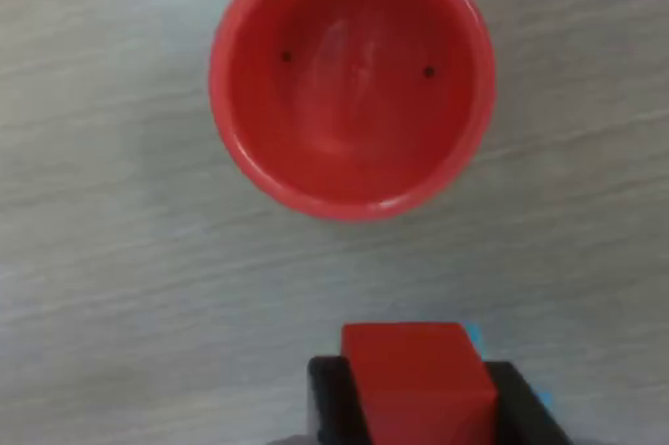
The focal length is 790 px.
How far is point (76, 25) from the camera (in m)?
0.357
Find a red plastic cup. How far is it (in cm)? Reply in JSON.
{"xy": [352, 67], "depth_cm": 33.3}
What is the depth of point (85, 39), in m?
0.358
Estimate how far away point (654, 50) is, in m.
0.316
